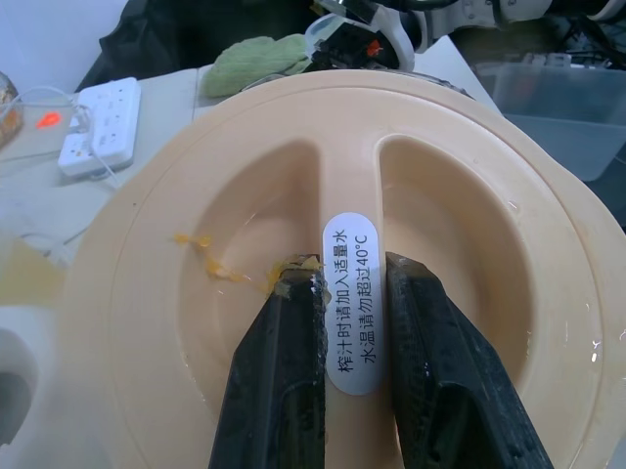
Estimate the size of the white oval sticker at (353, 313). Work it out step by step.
True span ≈ 4.2 cm
Edge pixels: (350, 213), (357, 394)
Apparent span = √((357 − 350)² + (394 − 213)²) = 181 px
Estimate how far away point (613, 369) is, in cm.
9.0
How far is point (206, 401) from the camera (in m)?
0.087
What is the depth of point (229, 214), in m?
0.113
